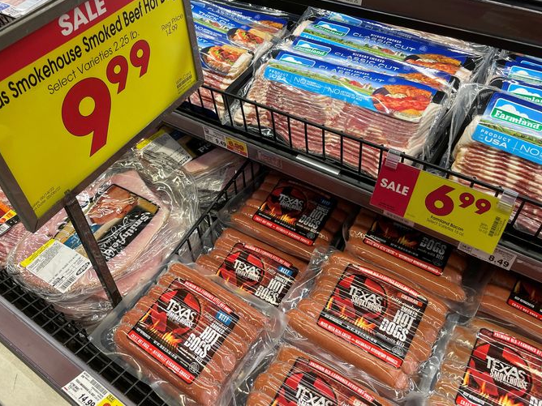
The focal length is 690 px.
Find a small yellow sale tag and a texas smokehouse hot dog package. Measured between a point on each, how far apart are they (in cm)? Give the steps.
Small yellow sale tag: at (442, 205), depth ≈ 81.9 cm
Texas smokehouse hot dog package: at (288, 215), depth ≈ 108.1 cm
Offset across the image ≈ 15.8 cm
Depth offset = 108.1 − 81.9 = 26.2 cm
Total distance = √(offset across the image² + depth offset²) = √(15.8² + 26.2²) = 30.6 cm
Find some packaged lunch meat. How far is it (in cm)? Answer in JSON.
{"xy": [120, 234], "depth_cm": 105.1}
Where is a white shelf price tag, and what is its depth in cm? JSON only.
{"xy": [492, 258], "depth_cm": 84.9}
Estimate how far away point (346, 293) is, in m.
0.95
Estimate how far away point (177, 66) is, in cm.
81.9
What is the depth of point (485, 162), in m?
0.85
